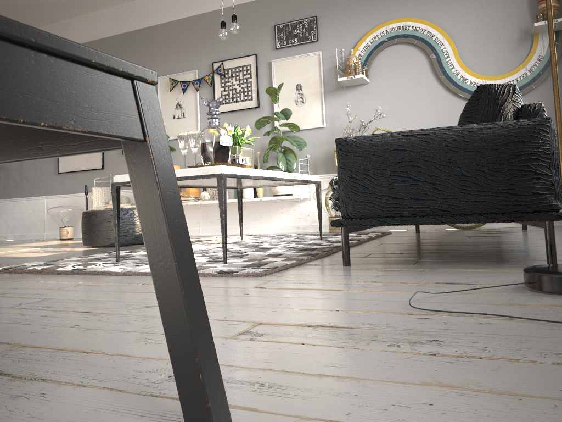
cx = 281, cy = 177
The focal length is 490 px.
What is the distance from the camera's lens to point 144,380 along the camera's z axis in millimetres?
832

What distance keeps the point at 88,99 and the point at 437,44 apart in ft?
15.1

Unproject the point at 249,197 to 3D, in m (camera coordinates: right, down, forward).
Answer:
(-0.33, 0.21, 5.11)

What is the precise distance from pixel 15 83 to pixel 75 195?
6.60 m

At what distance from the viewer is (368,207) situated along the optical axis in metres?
2.11

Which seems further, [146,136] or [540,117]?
[540,117]

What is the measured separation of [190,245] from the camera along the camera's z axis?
1.89 feet

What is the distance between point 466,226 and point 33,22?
619cm

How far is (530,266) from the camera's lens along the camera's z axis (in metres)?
1.53

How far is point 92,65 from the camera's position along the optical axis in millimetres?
497

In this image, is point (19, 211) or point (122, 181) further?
point (19, 211)

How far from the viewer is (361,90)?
16.2ft

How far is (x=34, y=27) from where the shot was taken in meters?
0.43

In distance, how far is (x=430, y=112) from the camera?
15.3 ft

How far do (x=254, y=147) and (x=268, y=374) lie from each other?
466 centimetres

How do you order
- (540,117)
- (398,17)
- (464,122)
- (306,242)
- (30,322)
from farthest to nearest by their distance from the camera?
(398,17) > (306,242) > (464,122) > (540,117) > (30,322)

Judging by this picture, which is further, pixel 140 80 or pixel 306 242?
pixel 306 242

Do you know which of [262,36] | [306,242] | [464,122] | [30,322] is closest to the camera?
[30,322]

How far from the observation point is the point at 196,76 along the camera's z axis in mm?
5741

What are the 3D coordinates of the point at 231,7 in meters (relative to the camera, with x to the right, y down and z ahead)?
(-0.57, -1.96, 5.61)

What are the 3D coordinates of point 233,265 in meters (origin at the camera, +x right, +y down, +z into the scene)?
(-0.23, 0.42, 2.34)

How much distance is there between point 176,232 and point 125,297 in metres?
1.25

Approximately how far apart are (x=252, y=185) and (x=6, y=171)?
5.10 m
